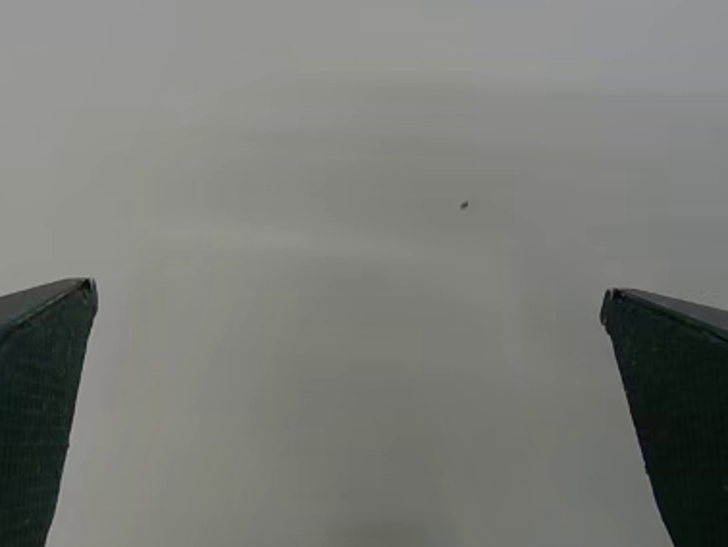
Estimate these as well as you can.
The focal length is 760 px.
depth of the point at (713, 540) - 8.1 centimetres.
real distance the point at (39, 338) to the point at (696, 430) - 7.1 centimetres.
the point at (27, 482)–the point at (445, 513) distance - 6.6 centimetres.
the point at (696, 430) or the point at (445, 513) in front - The point at (696, 430).
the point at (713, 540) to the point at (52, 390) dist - 7.2 centimetres.
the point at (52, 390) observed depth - 8.3 centimetres.
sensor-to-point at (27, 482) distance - 7.4 centimetres.
